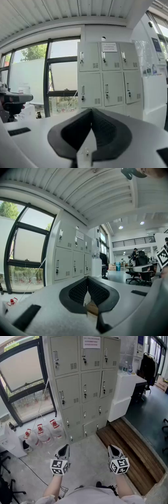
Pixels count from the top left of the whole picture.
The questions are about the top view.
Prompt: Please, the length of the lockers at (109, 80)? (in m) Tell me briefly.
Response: 0.442 metres, roughly.

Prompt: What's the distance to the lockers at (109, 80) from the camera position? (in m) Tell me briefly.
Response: I'd say 0.863 metres.

